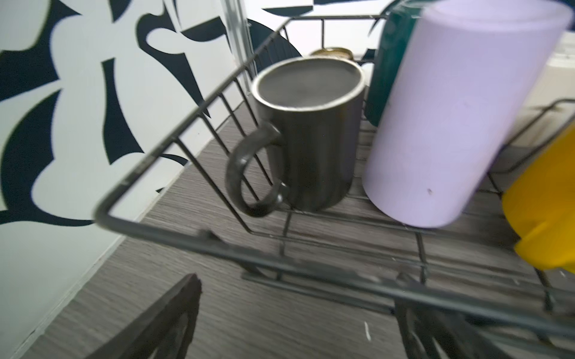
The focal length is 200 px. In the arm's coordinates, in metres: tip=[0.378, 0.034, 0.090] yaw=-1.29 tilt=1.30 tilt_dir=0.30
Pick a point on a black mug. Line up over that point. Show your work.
Black mug: pixel (311, 134)
Where the gripper would land: (298, 324)
Offset right in the picture: about 0.012 m
Offset up in the picture: about 0.068 m
Picture right, in the arm's axes = (cos(yaw), sin(yaw)) = (cos(-1.29), sin(-1.29)) = (0.277, -0.961)
Picture up, in the arm's axes = (-sin(yaw), cos(yaw)) = (0.961, 0.277)
Move = offset right * picture right + offset up * picture up = 0.012 * (0.277, -0.961) + 0.068 * (0.961, 0.277) = (0.069, 0.007) m
Target = tip + move = (0.378, 0.034) + (0.069, 0.007) = (0.447, 0.041) m
Length of the move = sqrt(0.069^2 + 0.007^2) = 0.069 m
Already lined up (within 0.02 m)? 0.069 >= 0.02, so no
